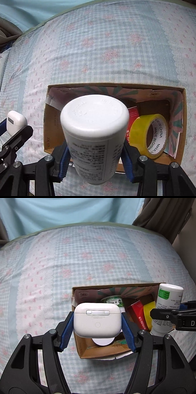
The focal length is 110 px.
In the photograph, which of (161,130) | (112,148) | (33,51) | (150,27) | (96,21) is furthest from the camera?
(33,51)

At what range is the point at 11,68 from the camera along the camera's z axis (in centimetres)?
55.6

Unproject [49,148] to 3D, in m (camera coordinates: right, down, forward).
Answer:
(-0.128, 0.129, 0.247)

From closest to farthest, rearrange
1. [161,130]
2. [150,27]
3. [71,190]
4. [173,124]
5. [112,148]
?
[112,148]
[173,124]
[161,130]
[71,190]
[150,27]

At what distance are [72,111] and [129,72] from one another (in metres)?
0.26

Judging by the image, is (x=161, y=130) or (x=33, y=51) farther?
(x=33, y=51)

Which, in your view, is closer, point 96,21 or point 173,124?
point 173,124

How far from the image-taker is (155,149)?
8.26 inches

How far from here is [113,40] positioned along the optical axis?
1.107 ft

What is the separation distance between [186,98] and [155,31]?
24.4 centimetres

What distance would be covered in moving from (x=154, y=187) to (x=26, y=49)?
2.449 ft

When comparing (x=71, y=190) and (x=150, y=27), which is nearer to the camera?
(x=71, y=190)

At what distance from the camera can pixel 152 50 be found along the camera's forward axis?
11.40 inches

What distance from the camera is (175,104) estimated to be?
0.21 meters

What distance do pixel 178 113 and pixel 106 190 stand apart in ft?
0.96

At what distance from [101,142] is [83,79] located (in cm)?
29.5

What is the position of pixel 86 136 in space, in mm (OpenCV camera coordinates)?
(-7, 23, 65)

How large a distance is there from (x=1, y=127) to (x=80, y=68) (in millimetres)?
290

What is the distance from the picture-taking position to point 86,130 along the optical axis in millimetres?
65

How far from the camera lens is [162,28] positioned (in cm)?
28.7

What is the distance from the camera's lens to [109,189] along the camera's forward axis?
24.6 centimetres

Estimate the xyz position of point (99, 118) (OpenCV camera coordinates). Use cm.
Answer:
(0.1, 1.4, 7.3)

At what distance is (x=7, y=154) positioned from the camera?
0.08 m
